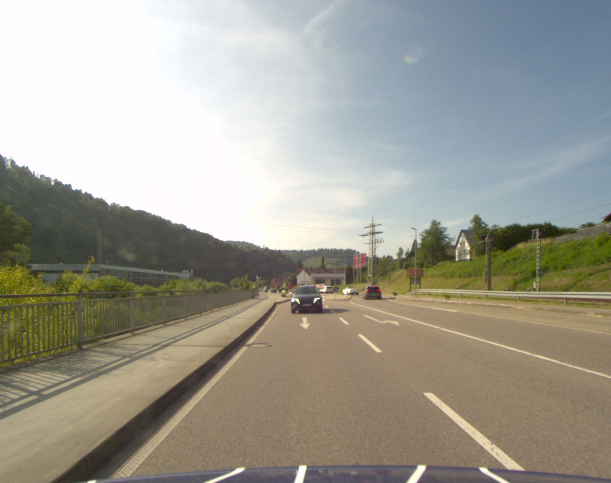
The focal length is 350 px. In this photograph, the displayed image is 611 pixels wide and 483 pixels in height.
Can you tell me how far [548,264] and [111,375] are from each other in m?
49.1

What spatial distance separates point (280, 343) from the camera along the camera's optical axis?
33.4ft

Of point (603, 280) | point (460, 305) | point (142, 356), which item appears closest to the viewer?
point (142, 356)

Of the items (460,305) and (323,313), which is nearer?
(323,313)

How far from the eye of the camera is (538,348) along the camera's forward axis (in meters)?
8.25

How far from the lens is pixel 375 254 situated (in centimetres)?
6834

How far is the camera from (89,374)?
19.1ft

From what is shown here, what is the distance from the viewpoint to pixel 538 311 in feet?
56.4

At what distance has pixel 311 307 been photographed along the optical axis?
2121 centimetres

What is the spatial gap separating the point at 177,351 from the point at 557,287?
128 ft

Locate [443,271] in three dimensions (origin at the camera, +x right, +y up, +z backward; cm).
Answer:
(3096, -699, -7853)

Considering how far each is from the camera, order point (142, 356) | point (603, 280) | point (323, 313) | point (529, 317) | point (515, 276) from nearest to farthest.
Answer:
point (142, 356), point (529, 317), point (323, 313), point (603, 280), point (515, 276)

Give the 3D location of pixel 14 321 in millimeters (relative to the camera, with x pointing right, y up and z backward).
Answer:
(-5485, -1510, -6449)

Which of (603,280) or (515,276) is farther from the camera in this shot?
(515,276)

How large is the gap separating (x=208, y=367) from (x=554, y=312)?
16.5 meters

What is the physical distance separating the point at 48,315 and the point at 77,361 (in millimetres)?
1081

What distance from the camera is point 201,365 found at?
670 cm

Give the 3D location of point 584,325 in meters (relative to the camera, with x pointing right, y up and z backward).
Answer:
(9.76, -2.96, -12.07)

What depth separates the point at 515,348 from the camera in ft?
27.7

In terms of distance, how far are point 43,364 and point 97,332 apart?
47.2 inches

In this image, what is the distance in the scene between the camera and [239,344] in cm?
966

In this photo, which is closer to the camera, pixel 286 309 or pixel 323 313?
pixel 323 313

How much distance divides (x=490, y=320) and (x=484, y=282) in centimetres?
4435
